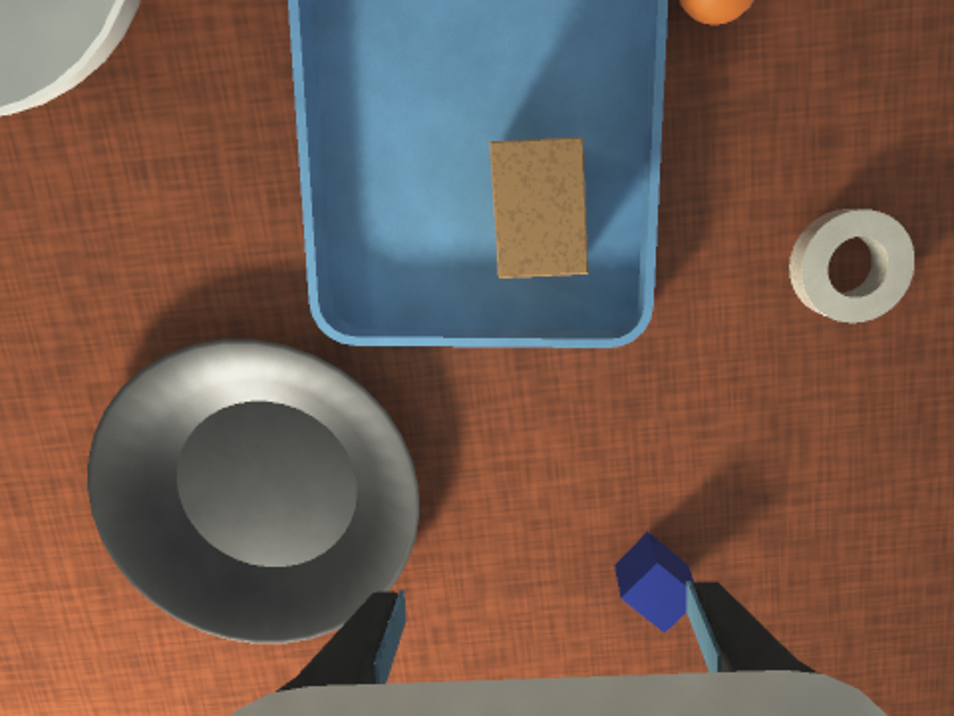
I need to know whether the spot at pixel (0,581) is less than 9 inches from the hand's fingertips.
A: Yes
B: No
B
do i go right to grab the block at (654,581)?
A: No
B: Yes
B
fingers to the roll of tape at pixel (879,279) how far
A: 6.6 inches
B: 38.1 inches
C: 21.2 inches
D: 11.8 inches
D
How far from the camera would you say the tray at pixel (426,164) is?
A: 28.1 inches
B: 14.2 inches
B
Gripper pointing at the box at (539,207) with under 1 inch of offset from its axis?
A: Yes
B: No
B
